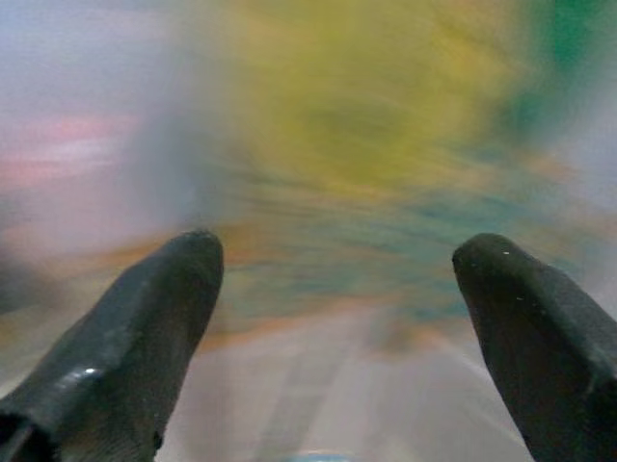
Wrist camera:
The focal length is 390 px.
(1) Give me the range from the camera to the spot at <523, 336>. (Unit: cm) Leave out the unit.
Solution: 7.3
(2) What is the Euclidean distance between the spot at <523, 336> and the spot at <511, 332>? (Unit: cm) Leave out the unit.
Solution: 0.4
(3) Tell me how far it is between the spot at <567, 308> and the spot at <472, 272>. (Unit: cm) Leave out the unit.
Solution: 2.9
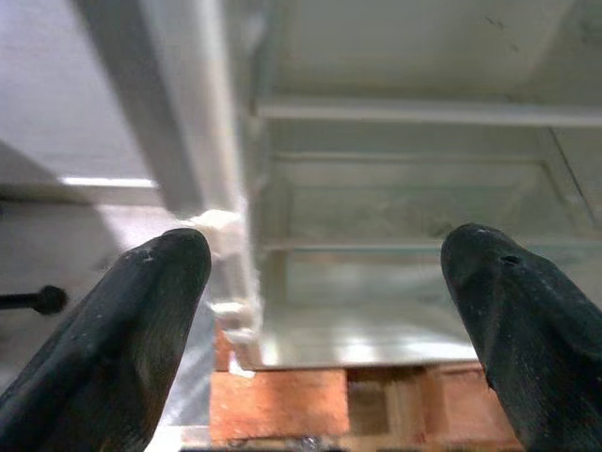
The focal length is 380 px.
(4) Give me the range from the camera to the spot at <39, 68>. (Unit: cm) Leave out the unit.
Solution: 57.7
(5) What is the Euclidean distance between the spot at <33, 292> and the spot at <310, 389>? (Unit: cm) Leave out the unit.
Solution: 64.5
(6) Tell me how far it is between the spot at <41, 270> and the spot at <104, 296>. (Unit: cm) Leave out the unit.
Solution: 94.0
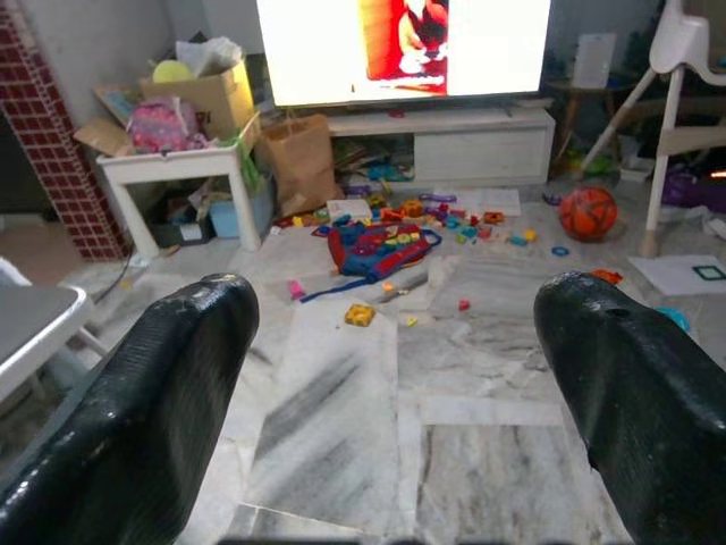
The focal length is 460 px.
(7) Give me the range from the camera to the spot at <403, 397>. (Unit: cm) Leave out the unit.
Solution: 110.7
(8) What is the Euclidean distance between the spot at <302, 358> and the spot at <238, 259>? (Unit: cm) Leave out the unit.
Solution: 58.6
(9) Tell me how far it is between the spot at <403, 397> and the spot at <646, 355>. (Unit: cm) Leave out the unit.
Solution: 108.1
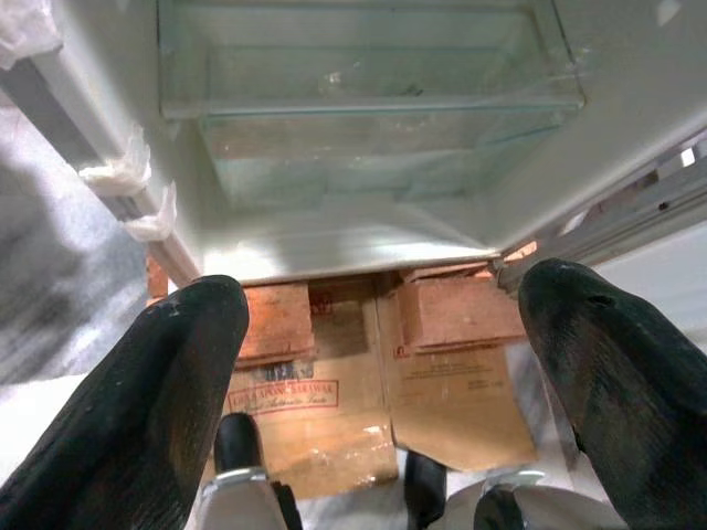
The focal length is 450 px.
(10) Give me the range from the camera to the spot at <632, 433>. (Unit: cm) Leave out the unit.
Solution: 6.7
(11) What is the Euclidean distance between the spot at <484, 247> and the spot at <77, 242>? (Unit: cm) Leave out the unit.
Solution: 61.6
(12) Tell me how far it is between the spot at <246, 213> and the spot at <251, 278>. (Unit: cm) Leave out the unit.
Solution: 7.9
